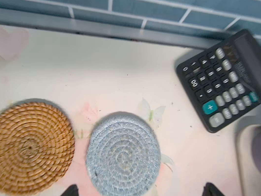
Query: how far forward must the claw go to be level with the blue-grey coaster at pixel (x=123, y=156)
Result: roughly 10.8 centimetres
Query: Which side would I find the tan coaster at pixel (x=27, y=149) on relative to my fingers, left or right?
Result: left
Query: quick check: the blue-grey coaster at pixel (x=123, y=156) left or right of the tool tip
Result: left
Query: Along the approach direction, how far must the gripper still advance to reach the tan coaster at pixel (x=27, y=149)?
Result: roughly 9.6 centimetres
